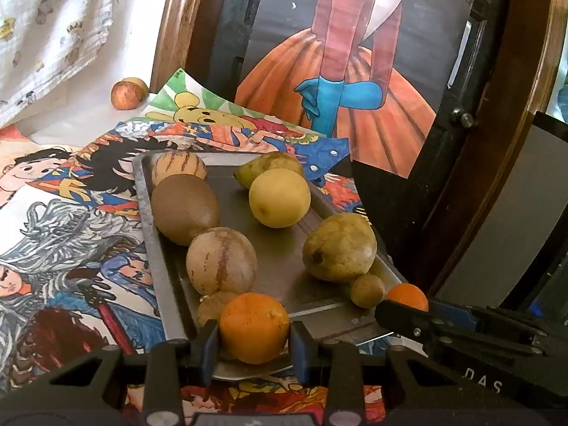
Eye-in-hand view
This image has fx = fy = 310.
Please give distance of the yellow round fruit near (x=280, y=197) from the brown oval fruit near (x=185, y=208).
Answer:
Approx. 9.0 cm.
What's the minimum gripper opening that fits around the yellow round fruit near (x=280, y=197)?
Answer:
Approx. 5.7 cm.
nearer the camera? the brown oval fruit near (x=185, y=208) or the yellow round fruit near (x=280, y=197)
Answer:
The brown oval fruit.
